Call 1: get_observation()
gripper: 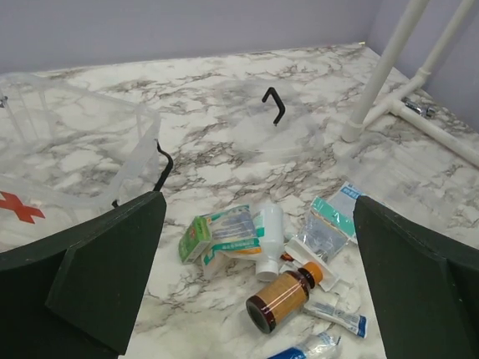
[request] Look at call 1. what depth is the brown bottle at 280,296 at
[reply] 37.2 centimeters
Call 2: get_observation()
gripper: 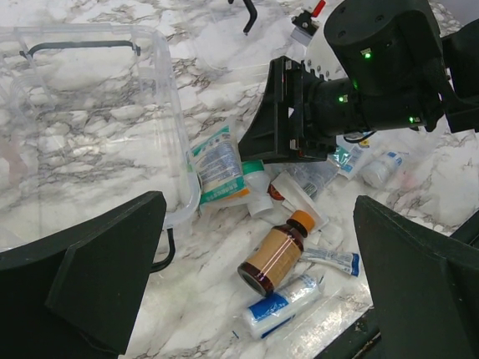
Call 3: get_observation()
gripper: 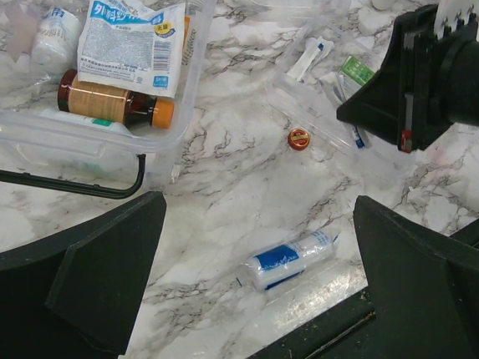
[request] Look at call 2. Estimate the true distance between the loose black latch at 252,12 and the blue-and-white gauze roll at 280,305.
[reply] 40.9 centimeters
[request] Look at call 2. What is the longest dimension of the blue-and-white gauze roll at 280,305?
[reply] 8.9 centimeters
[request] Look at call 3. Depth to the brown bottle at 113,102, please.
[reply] 29.9 centimeters
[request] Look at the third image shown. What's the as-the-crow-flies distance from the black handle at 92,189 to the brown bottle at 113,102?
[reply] 9.6 centimeters
